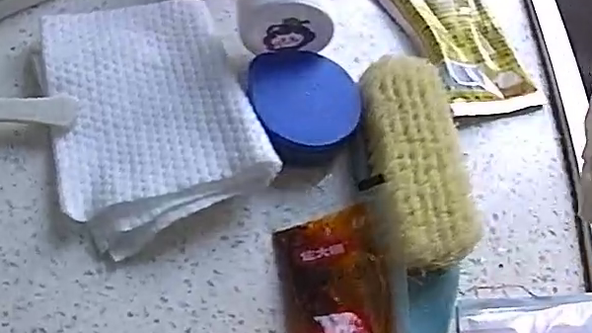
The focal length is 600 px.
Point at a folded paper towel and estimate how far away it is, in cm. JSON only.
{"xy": [150, 116], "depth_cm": 22.5}
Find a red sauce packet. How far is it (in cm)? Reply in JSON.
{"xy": [337, 303], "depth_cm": 20.1}
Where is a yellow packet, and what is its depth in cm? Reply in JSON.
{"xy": [456, 27], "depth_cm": 27.9}
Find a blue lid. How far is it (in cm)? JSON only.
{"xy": [303, 111], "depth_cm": 22.4}
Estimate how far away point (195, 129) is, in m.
0.219
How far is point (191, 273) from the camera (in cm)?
21.0
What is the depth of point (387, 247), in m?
0.210
